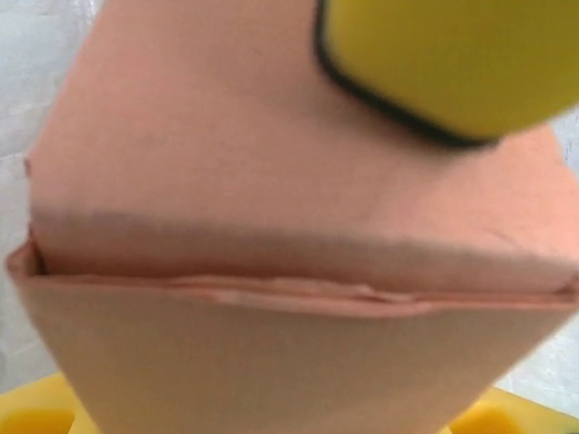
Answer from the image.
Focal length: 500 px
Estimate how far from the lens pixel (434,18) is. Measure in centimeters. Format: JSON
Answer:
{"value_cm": 3.3}
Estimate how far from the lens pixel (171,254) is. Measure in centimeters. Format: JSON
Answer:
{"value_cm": 3.8}
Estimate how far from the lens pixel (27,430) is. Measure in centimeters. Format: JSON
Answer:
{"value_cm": 6.4}
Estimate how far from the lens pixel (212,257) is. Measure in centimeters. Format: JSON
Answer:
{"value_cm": 3.8}
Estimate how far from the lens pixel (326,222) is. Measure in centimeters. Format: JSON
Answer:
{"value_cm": 3.8}
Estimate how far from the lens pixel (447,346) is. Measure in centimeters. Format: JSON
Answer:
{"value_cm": 4.4}
